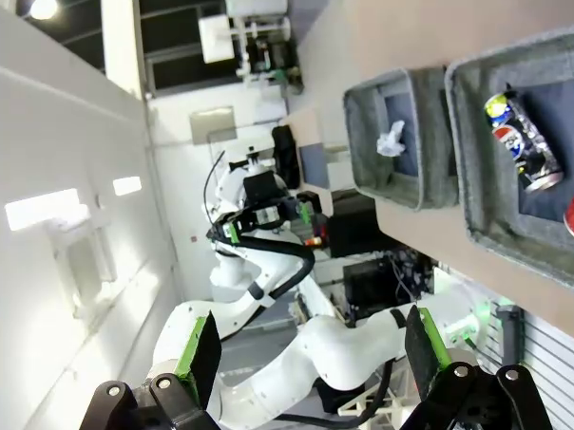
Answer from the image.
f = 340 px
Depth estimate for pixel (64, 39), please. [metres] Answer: approx. 4.074 metres
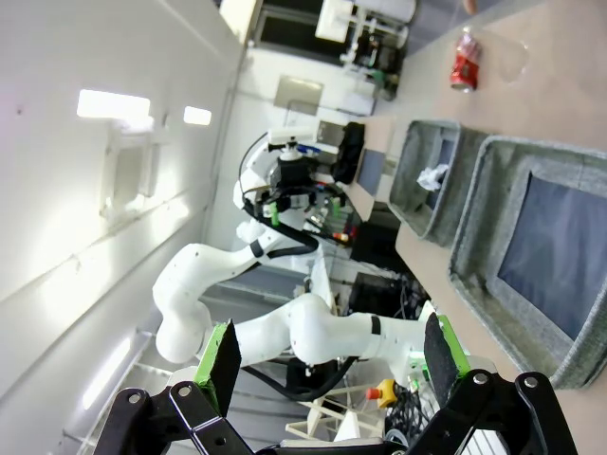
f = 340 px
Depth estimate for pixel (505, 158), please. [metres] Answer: approx. 0.429 metres
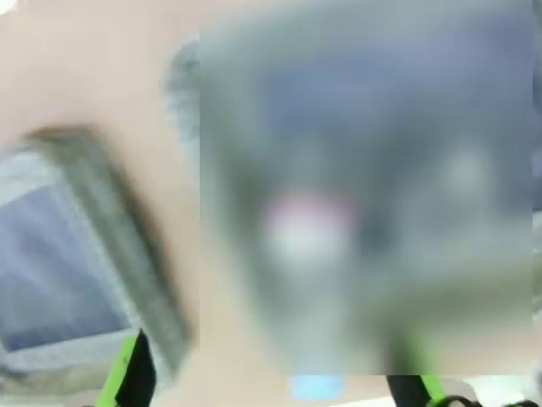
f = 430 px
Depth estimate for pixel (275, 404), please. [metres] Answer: approx. 0.402 metres
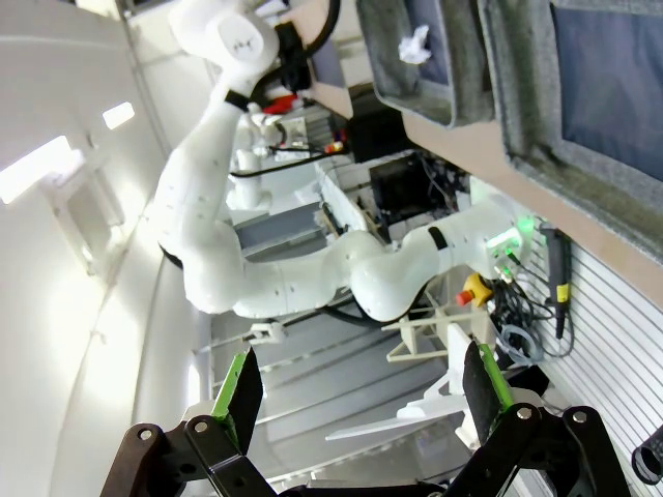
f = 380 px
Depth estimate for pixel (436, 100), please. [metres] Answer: approx. 0.607 metres
